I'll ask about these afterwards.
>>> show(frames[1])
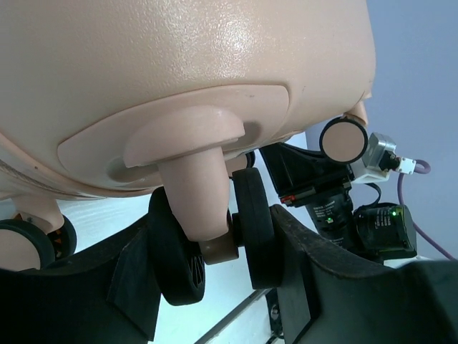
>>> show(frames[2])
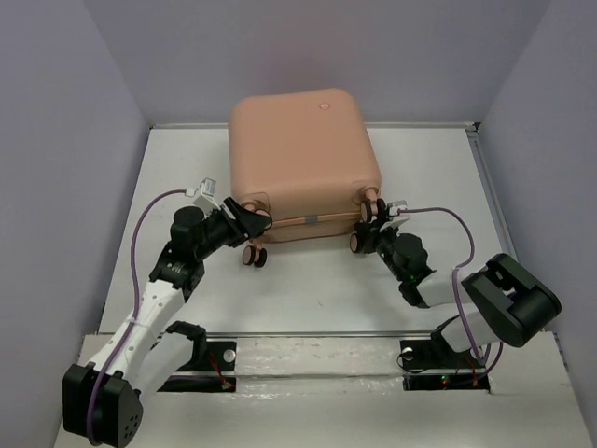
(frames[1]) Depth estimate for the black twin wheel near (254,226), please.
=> Approx. 10 centimetres.
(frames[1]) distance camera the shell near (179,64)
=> Approx. 7 centimetres.
